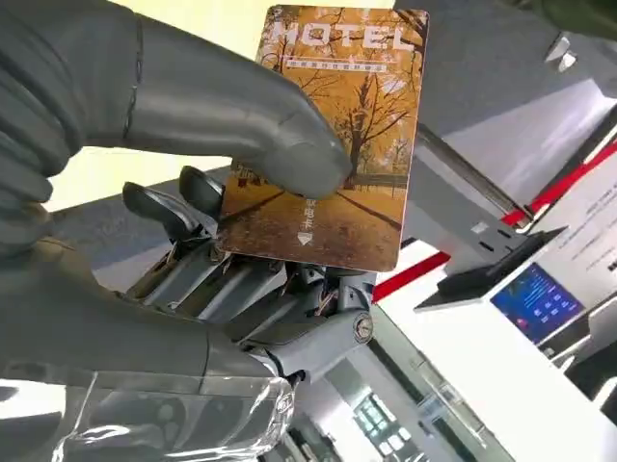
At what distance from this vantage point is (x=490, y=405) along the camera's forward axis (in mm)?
3000

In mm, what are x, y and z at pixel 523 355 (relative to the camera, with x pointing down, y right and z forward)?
(1069, 1833, 3417)

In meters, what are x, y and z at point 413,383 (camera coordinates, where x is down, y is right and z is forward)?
(1.345, 0.921, 3.590)

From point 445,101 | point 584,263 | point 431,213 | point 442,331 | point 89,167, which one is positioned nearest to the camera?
point 89,167

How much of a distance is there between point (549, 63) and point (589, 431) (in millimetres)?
2954

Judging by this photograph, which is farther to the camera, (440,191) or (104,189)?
(440,191)

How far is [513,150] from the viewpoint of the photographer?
170.63 inches

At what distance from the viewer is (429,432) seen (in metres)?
3.608

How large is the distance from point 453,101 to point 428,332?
179.4 centimetres

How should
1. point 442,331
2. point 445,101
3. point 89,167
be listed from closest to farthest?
point 89,167
point 445,101
point 442,331

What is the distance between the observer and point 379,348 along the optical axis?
3.860 metres

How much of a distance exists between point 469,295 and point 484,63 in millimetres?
1916

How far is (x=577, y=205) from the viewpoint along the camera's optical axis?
7.027 meters

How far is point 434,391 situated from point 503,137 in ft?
7.812

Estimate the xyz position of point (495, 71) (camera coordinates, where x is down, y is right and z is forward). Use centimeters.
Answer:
(-106.4, 124.3, 269.2)

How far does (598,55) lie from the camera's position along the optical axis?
259.8 centimetres

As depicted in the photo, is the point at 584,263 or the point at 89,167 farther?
the point at 584,263

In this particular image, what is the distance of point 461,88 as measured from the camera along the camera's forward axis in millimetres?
2531

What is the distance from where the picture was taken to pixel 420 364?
322.7cm

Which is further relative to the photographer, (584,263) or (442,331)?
(584,263)

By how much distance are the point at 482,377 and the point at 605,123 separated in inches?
210.06

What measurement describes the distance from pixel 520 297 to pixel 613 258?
6.296ft

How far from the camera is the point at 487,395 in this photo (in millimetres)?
3059
